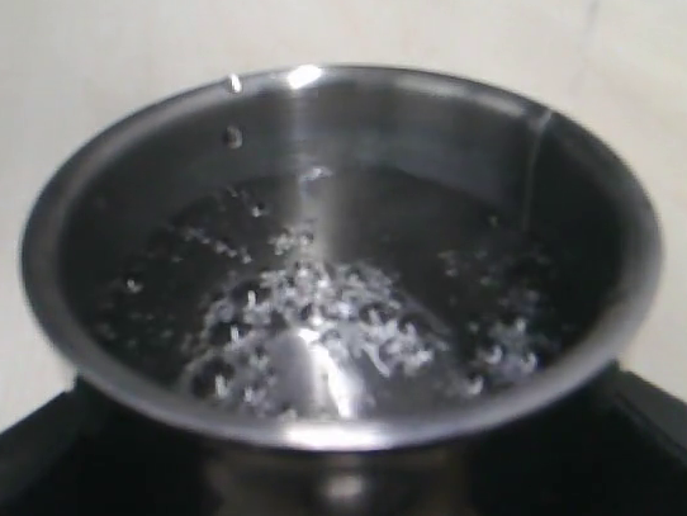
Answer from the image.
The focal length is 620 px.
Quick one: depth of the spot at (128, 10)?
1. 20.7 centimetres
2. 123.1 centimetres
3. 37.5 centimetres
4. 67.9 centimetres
3

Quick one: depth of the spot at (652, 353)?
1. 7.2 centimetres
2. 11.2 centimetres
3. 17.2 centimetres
3

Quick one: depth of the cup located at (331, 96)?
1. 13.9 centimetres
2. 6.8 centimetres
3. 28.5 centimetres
1

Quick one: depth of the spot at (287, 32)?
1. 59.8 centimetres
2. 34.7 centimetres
2

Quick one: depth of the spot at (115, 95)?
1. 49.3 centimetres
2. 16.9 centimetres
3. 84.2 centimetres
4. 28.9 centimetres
4

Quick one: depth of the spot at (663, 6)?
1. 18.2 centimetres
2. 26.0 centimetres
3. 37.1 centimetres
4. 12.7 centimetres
3

